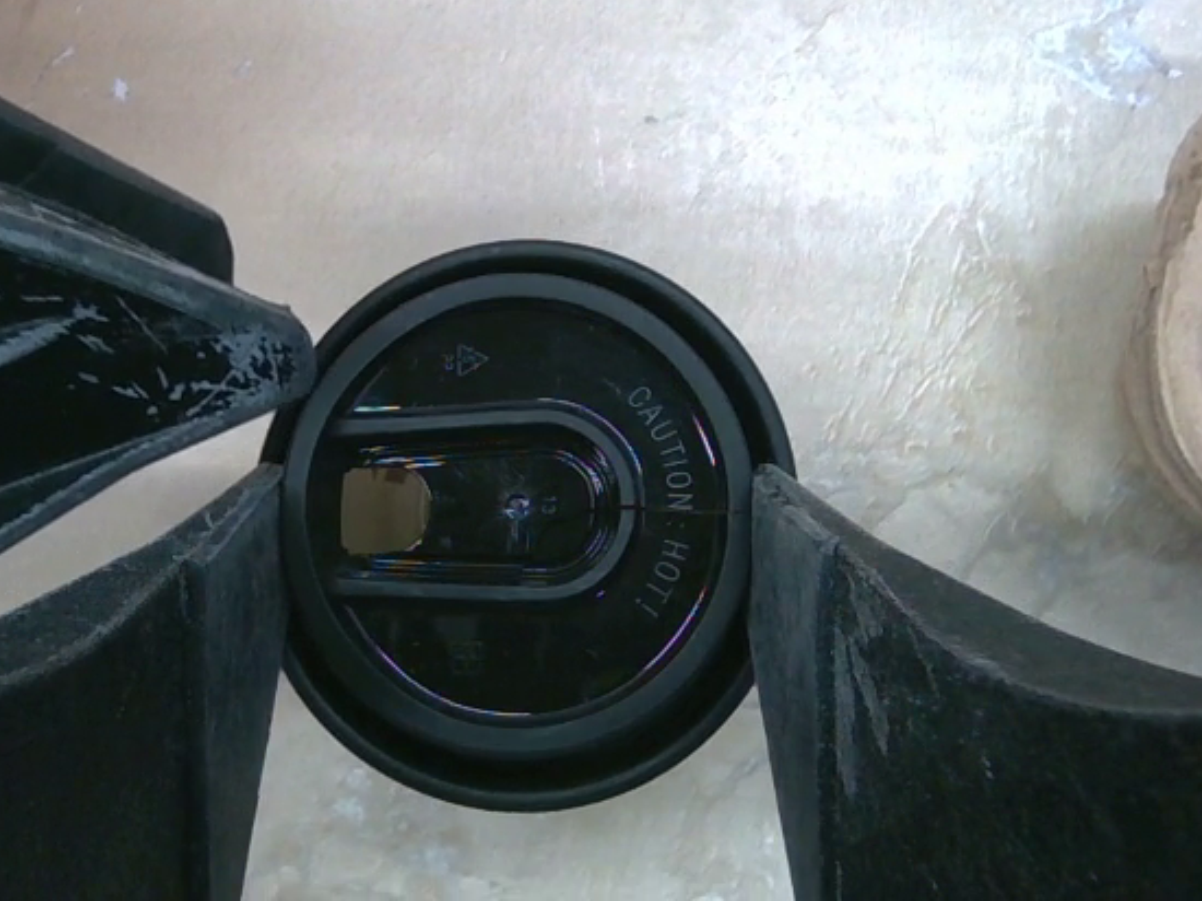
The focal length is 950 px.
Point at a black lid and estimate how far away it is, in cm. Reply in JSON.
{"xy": [527, 440], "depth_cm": 14.6}
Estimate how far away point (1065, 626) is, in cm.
23.1
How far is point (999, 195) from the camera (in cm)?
24.5
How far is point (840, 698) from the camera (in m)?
0.10
